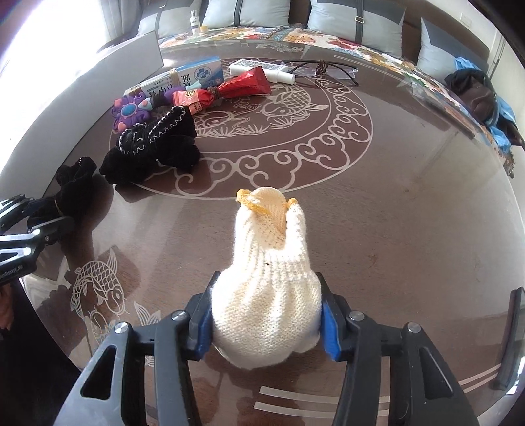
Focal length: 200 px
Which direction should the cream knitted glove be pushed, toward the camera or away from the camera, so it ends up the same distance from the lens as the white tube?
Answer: away from the camera
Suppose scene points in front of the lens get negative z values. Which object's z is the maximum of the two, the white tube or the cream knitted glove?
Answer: the cream knitted glove
